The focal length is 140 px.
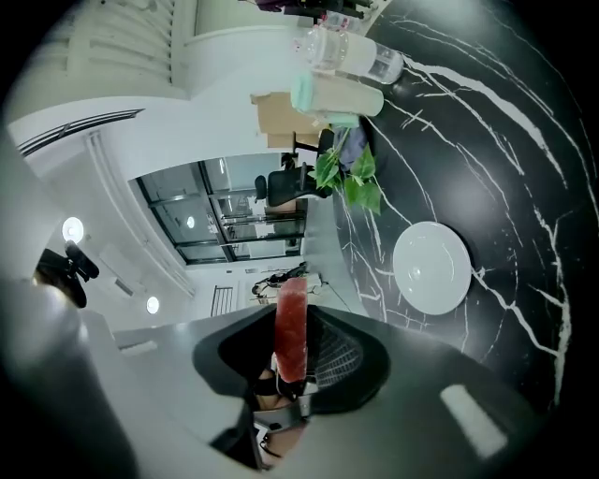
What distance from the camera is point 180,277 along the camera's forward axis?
172.62 inches

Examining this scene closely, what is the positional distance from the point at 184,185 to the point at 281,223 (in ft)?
9.30

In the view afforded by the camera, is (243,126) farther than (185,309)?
No

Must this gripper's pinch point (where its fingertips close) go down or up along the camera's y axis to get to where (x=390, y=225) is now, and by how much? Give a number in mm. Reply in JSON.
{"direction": "up", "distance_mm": 80}

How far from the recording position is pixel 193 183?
9.608 ft

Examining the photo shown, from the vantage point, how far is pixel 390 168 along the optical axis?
10.16 inches

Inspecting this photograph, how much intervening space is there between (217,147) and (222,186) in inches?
43.05

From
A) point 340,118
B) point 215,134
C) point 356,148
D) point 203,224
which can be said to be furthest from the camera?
point 203,224

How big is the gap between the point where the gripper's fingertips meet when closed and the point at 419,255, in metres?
0.25

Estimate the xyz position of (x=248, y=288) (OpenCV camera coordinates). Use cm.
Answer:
(-204.0, 212.3, 558.6)

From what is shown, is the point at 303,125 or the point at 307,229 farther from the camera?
the point at 307,229

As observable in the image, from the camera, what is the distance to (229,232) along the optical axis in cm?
414.8

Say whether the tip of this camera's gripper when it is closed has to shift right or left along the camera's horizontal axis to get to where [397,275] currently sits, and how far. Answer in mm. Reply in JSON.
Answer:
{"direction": "right", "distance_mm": 220}

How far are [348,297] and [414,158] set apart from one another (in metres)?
2.09

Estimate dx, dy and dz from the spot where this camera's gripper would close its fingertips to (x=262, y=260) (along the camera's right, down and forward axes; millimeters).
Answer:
(-1308, 804, 5141)

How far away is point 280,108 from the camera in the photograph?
76.40 inches

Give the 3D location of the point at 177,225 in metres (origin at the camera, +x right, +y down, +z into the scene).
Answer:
(-3.745, -0.375, 3.662)

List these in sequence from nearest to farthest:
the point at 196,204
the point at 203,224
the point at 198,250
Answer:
1. the point at 196,204
2. the point at 203,224
3. the point at 198,250

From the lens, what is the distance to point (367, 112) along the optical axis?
0.805 ft

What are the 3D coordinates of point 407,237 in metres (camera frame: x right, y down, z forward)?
(0.210, -0.001, 0.231)

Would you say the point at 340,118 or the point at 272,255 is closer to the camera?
the point at 340,118

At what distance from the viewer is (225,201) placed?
3443mm

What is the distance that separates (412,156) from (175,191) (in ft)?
14.73

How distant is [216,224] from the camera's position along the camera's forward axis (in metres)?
3.75

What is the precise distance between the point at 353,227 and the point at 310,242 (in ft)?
11.81

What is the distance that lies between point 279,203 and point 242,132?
1.94 m

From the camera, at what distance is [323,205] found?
2659 mm
